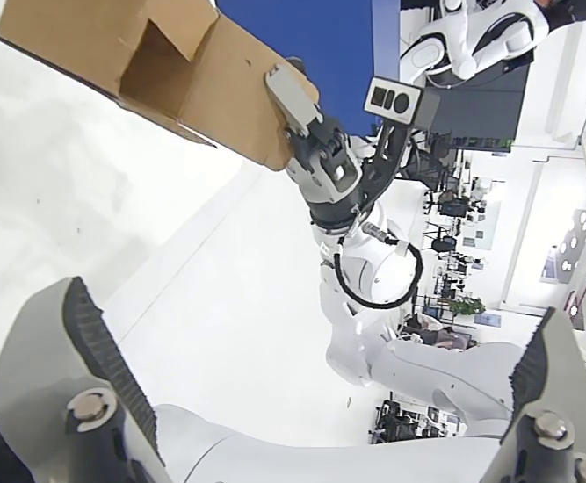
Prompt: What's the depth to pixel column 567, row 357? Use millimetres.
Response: 96 millimetres

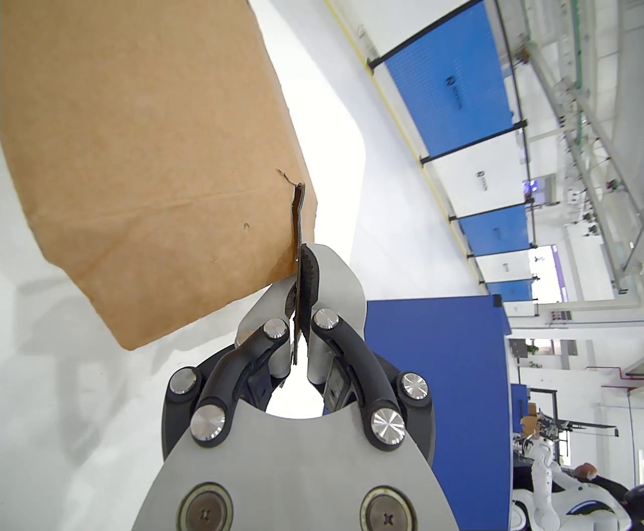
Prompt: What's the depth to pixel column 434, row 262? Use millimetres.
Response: 3027 millimetres

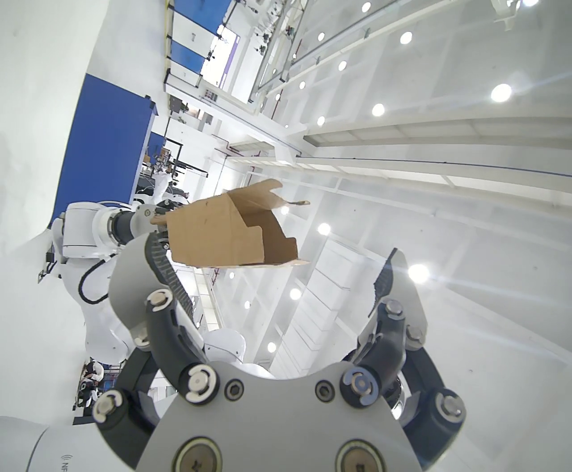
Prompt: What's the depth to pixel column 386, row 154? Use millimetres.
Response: 4148 millimetres

